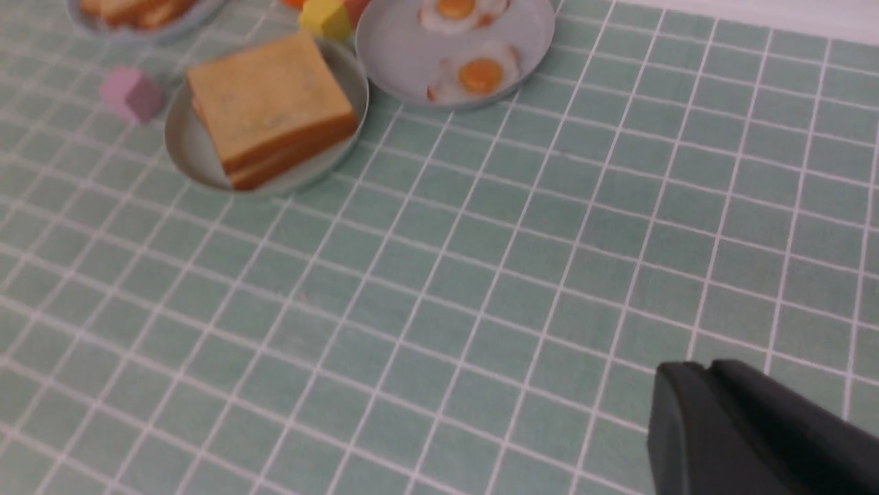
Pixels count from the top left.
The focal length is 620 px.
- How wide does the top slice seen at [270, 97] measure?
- 117 mm
